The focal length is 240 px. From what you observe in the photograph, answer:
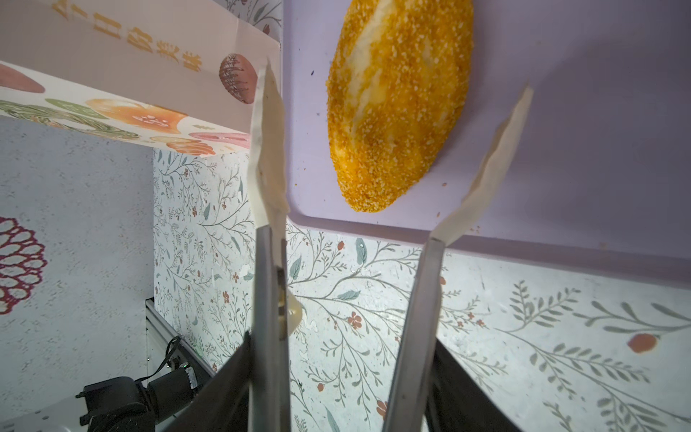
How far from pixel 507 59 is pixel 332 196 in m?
0.161

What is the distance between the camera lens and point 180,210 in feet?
1.575

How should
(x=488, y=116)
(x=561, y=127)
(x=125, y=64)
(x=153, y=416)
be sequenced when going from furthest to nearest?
(x=153, y=416) → (x=125, y=64) → (x=488, y=116) → (x=561, y=127)

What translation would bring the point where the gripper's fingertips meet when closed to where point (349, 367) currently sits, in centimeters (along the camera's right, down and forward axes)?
(0.7, 9.1, 13.9)

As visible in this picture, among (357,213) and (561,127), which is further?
(357,213)

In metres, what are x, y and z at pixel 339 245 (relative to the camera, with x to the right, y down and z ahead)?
(-0.004, 0.032, 0.237)

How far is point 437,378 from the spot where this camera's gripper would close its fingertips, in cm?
3.5

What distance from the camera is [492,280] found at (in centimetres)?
15.9

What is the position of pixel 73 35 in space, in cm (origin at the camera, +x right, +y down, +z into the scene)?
(-18.3, -11.1, 16.4)

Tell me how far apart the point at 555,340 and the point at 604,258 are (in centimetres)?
5.1

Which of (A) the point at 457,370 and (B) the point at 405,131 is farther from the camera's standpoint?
(B) the point at 405,131

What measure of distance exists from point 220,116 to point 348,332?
0.763 feet

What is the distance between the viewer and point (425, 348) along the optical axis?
0.071m

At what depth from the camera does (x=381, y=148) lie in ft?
0.491

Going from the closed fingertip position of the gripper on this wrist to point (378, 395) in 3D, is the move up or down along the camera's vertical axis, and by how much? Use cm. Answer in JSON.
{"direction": "down", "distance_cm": 10.3}

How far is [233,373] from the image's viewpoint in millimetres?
72

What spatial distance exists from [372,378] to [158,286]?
1.924ft

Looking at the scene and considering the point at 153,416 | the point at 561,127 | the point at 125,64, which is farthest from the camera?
the point at 153,416

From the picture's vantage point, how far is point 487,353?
0.531 ft

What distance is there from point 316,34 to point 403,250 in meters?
0.216

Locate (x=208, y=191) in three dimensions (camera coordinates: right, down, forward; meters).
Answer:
(-0.224, -0.029, 0.402)

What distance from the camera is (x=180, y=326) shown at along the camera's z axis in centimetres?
49.5

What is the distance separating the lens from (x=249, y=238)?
335 mm

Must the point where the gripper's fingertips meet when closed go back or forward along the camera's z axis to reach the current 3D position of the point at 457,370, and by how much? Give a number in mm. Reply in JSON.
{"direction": "back", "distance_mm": 21}

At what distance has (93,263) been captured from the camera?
0.560 meters

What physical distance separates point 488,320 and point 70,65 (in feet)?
1.055
